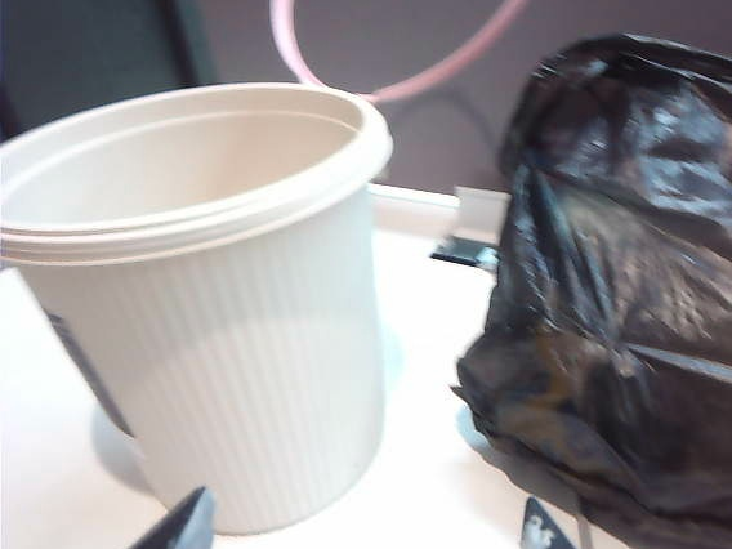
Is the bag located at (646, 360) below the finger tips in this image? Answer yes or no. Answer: No.
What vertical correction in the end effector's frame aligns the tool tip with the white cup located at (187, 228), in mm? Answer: Down: 42 mm.
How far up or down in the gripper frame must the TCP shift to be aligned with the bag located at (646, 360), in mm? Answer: Down: 144 mm.
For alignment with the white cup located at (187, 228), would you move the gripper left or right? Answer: Left.
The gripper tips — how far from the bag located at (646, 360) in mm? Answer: 283 mm.
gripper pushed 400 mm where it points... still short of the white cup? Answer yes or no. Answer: No.
